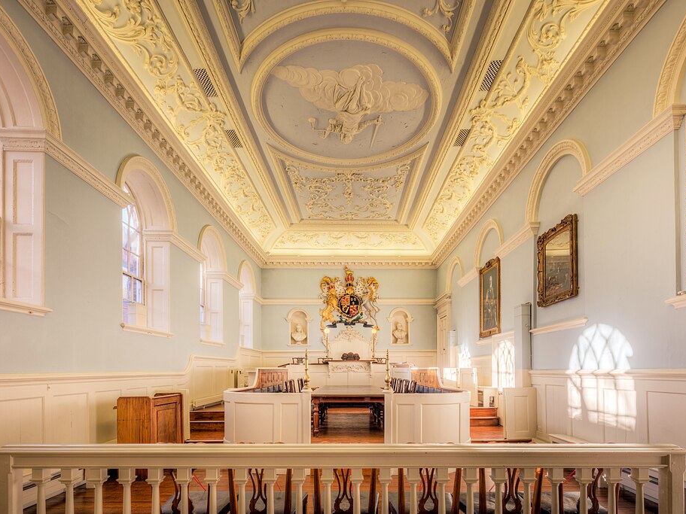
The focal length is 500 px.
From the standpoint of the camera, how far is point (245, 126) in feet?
33.3

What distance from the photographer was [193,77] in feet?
26.0

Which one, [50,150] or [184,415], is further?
[184,415]

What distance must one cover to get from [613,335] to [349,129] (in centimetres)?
675

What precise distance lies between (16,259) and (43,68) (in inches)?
81.3

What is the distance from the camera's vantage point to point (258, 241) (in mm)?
18292

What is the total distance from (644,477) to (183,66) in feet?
24.7

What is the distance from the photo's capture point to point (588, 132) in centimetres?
685

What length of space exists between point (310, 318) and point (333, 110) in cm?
1156

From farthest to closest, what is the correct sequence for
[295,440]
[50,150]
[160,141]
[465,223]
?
[465,223] → [160,141] → [295,440] → [50,150]

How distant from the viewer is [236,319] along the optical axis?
1561 centimetres

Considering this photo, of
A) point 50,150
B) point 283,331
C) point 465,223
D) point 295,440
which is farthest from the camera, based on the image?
point 283,331

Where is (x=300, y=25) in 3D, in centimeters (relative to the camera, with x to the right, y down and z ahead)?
(-62, -340, 740)

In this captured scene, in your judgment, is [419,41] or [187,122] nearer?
[419,41]

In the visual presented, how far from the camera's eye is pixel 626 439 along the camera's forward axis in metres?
5.67

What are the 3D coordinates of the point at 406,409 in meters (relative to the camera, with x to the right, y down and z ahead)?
(0.93, 2.24, 7.38)

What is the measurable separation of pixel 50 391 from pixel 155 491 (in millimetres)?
3408

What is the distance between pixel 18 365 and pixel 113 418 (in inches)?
86.5

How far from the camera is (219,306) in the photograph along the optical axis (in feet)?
44.9

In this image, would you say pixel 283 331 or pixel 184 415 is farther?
pixel 283 331

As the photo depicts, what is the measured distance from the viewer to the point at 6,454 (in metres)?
2.80

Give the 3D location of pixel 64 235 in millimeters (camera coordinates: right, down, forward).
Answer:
(-3248, -254, 5891)

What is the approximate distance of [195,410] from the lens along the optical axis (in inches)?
411
